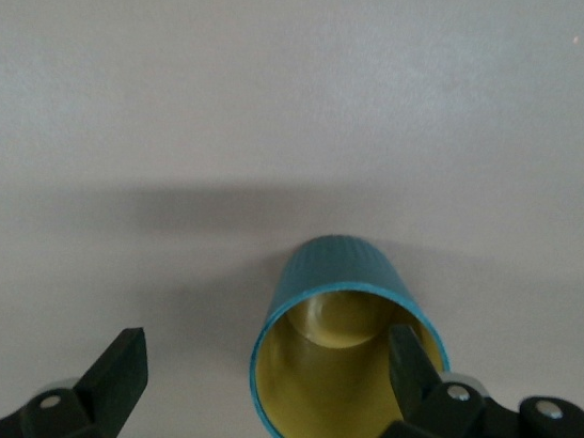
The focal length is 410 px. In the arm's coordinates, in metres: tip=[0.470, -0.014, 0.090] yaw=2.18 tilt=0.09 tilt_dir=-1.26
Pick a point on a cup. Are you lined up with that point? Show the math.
Cup: pixel (319, 363)
Where the gripper would land: (268, 331)
Offset right in the picture ≈ 0.019 m
Offset up in the picture ≈ -0.051 m
Picture right, in the arm's axes = (cos(yaw), sin(yaw)) = (cos(2.18), sin(2.18)) = (-0.572, 0.820)
Picture up, in the arm's axes = (-sin(yaw), cos(yaw)) = (-0.820, -0.572)
Move = offset right × picture right + offset up × picture up = 0.019 × (-0.572, 0.820) + (-0.051) × (-0.820, -0.572) = (0.031, 0.045) m
Target = tip + move = (0.470, -0.014) + (0.031, 0.045) = (0.501, 0.031) m
Distance to move = √(0.031² + 0.045²) = 0.055 m
Lined up (within 0.02 m)? 0.055 ≥ 0.02, so no
